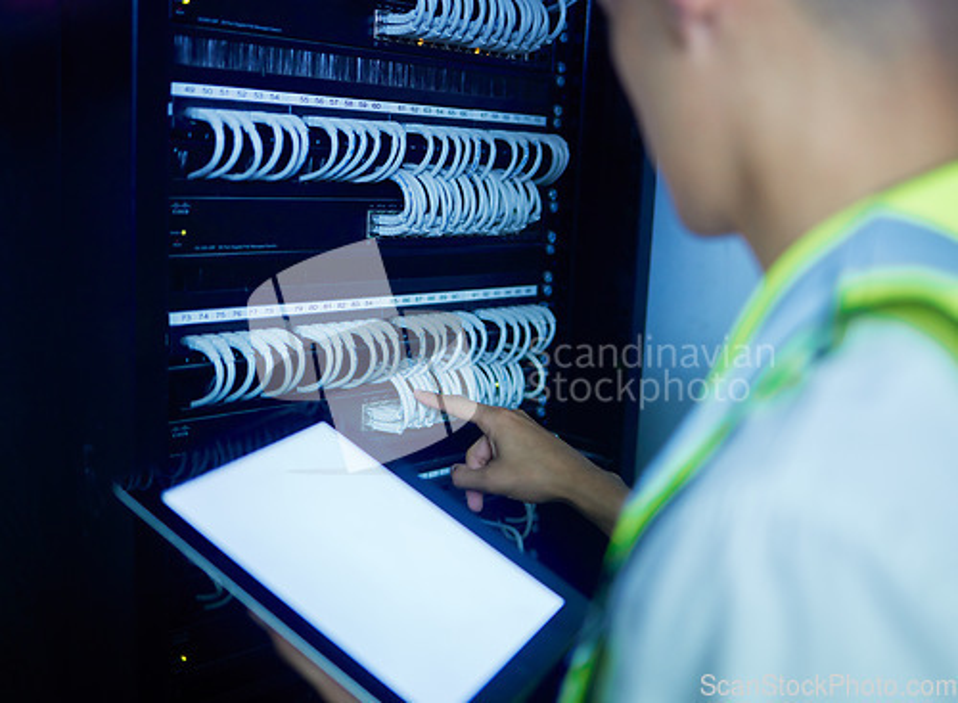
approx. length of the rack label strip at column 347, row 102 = 0.40 meters
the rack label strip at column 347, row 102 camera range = 1.57 meters
